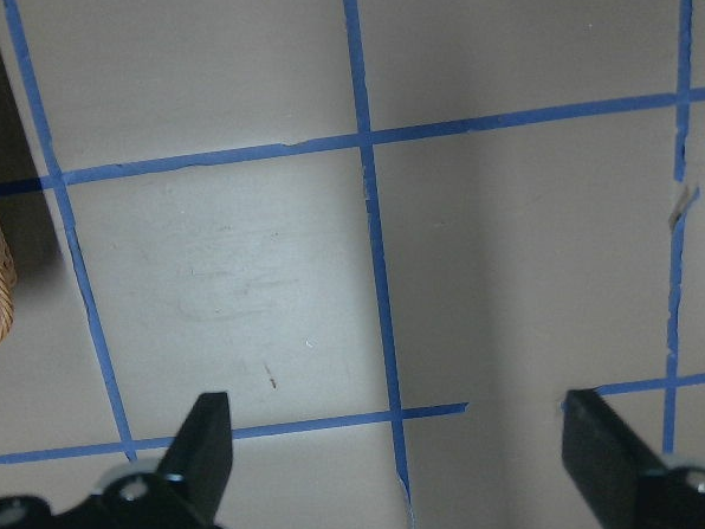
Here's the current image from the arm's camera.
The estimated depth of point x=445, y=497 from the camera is 0.513 meters.
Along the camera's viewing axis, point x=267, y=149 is 0.423 meters out.
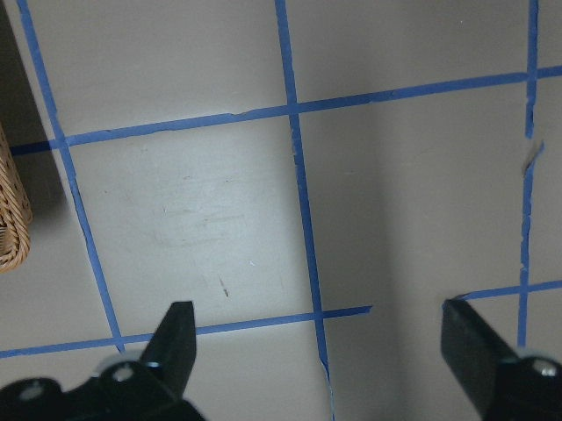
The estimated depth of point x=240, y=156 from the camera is 0.429 meters.
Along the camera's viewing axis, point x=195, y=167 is 0.432 meters out.
